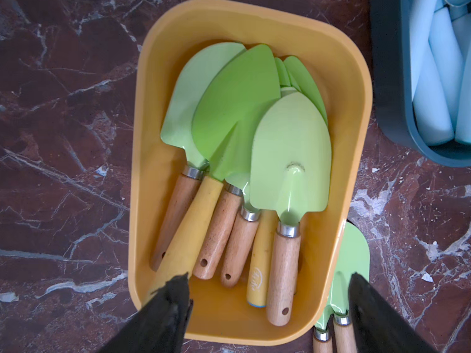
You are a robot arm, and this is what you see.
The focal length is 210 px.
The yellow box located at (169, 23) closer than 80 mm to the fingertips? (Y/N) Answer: N
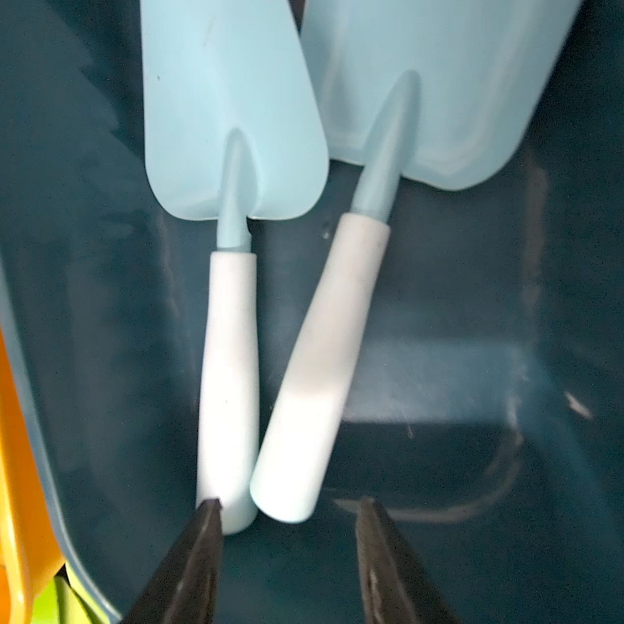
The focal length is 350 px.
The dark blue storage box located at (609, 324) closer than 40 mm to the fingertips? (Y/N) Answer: N
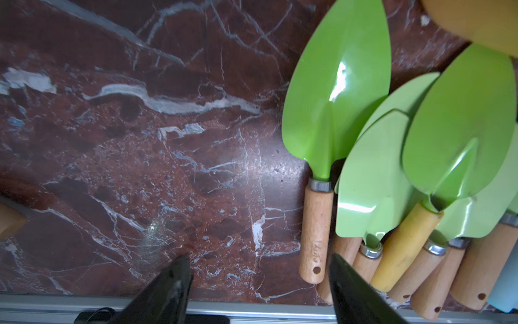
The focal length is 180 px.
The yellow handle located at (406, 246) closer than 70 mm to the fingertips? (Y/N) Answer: N
